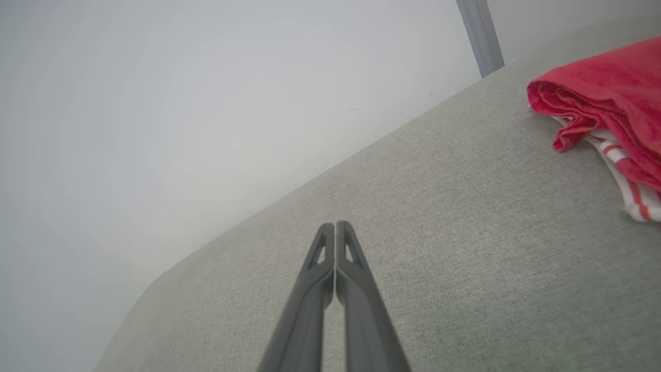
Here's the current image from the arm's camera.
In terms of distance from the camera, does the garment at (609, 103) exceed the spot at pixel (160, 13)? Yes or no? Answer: no
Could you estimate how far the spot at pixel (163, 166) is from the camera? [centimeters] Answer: 58.8 centimeters
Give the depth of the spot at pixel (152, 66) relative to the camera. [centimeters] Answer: 50.2 centimeters
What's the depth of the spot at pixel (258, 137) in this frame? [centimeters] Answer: 59.3 centimeters
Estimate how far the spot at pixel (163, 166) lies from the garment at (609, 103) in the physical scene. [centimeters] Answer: 71.7 centimeters
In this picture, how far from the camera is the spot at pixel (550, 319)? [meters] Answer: 0.133 meters
